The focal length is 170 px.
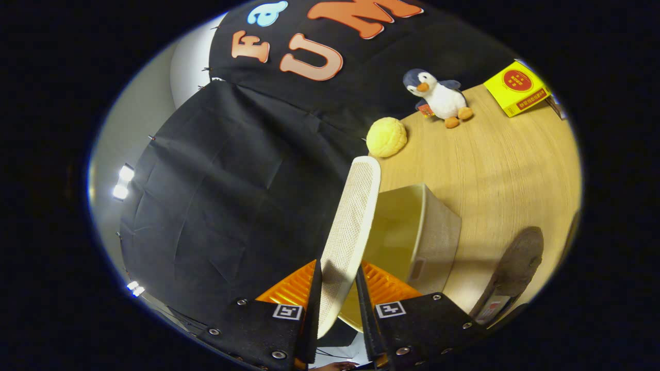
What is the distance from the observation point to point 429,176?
41.1cm

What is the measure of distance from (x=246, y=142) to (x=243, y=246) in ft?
2.250

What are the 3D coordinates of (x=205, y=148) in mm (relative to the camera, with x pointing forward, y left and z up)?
(778, 790, 309)

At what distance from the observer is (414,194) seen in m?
0.225

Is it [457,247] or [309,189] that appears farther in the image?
[309,189]

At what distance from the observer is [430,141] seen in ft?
1.493

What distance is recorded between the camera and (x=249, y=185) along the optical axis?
0.853 metres

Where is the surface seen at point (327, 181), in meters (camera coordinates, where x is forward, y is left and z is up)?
(1.067, 0.052, 0.080)

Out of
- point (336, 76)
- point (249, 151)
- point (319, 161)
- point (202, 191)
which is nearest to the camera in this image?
point (336, 76)

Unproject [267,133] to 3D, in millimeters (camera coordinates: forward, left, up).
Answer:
(932, 421, 416)

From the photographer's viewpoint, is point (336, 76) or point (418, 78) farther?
point (336, 76)

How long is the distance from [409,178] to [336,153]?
2.193 ft

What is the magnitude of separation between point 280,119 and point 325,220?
2.594 feet

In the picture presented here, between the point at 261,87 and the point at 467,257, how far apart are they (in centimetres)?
135.1

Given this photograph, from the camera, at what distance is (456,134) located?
368 millimetres

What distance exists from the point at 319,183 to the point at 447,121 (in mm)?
807

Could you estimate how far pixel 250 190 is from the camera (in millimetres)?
849

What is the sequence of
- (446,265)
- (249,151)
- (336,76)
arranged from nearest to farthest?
1. (446,265)
2. (336,76)
3. (249,151)

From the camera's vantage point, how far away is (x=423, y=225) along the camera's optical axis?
18.7 centimetres

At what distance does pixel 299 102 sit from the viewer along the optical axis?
921mm

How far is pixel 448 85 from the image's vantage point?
29.2cm

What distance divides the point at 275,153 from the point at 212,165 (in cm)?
39.4
